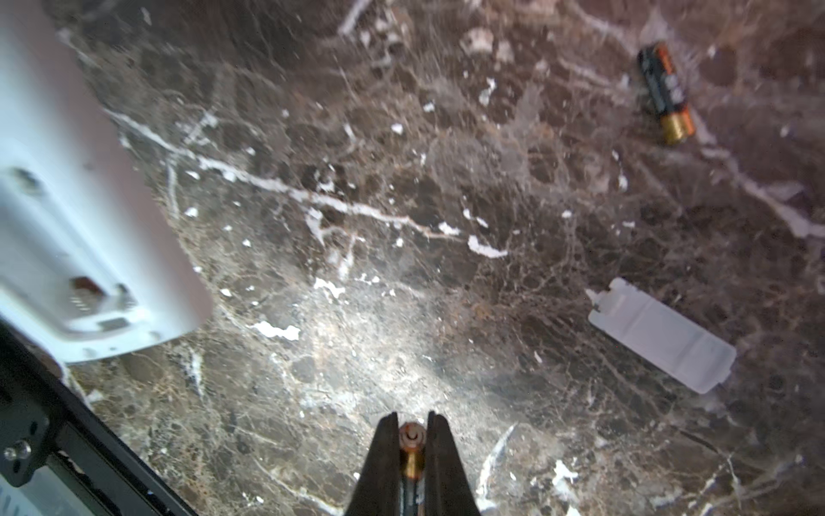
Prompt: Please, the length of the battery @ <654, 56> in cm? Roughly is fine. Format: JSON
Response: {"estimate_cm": 4}

